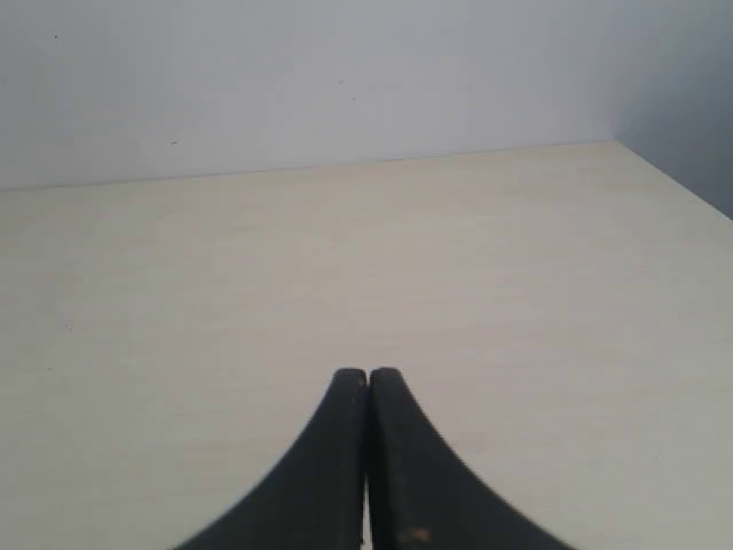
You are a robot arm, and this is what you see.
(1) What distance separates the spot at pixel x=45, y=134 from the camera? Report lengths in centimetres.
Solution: Around 63.7 cm
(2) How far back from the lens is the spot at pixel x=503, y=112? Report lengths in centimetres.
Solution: Around 68.3 cm
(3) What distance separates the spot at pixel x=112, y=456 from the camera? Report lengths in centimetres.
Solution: Around 34.1 cm
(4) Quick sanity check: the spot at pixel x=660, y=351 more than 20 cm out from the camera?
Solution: Yes
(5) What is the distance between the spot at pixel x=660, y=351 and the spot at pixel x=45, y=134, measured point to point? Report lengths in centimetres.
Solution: Around 64.6 cm
